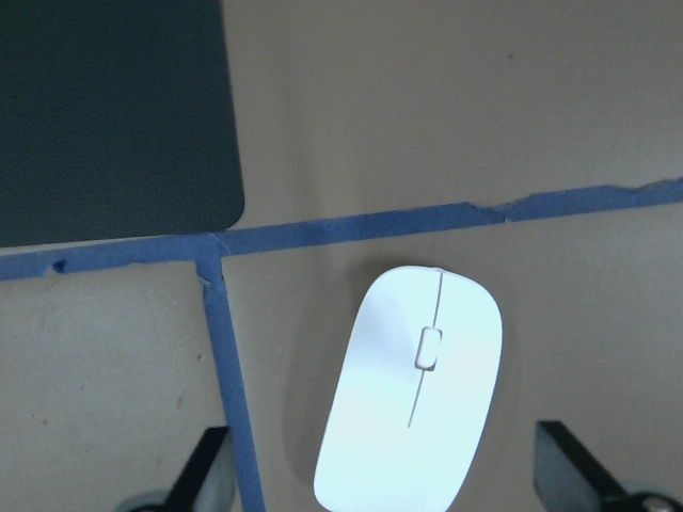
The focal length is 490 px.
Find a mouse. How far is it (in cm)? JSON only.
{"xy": [416, 383], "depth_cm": 18.6}
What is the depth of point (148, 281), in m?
0.194
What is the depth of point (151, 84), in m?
0.177
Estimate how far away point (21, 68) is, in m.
0.174
